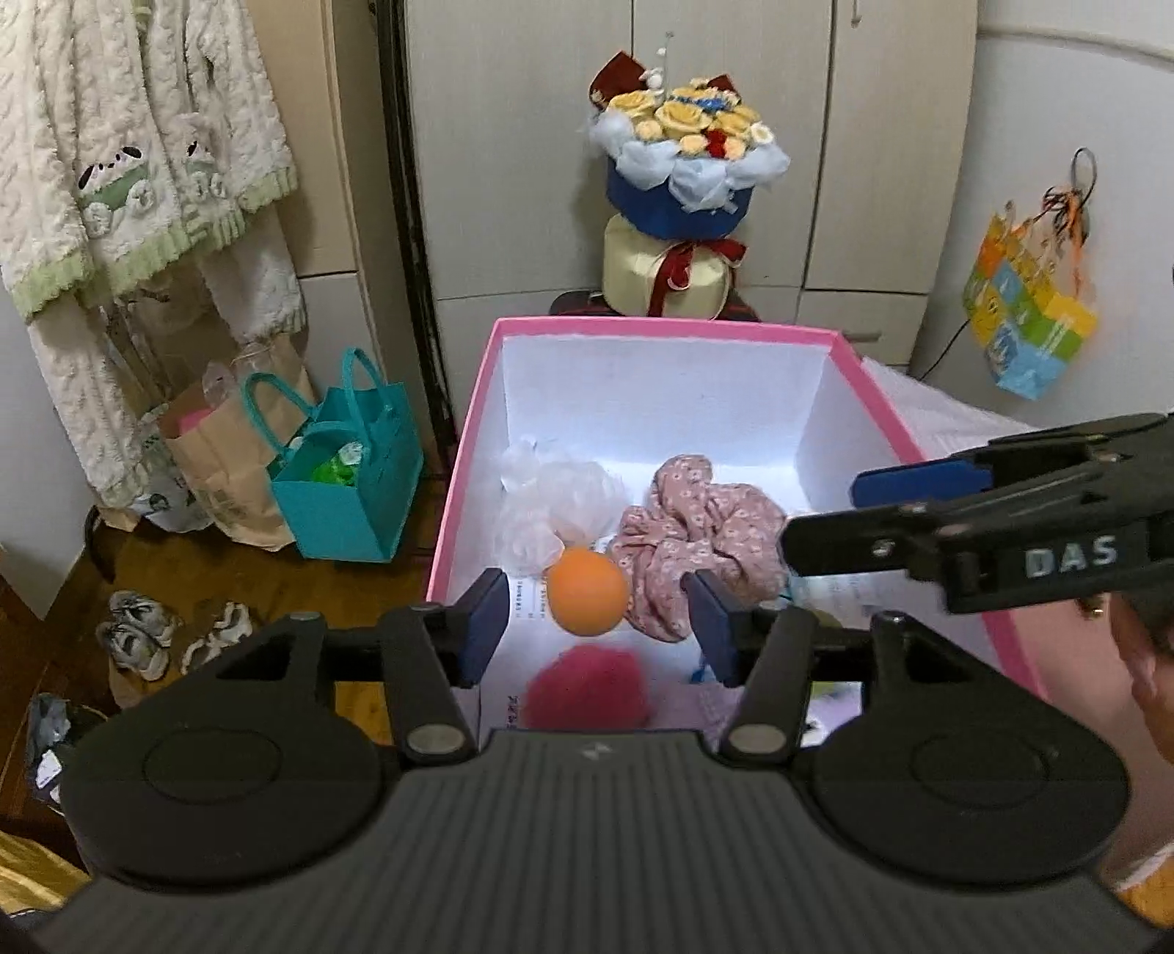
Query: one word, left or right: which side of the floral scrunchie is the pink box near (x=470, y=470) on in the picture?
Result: Left
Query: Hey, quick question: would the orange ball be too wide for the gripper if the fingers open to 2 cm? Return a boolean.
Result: True
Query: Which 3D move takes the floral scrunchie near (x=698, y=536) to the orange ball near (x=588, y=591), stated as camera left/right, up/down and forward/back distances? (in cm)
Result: Left by 5.4 cm / down by 2.5 cm / back by 0.9 cm
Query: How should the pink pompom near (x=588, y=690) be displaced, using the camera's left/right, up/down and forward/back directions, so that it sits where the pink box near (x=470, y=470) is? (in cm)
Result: Left by 4.9 cm / up by 10.2 cm / back by 0.9 cm
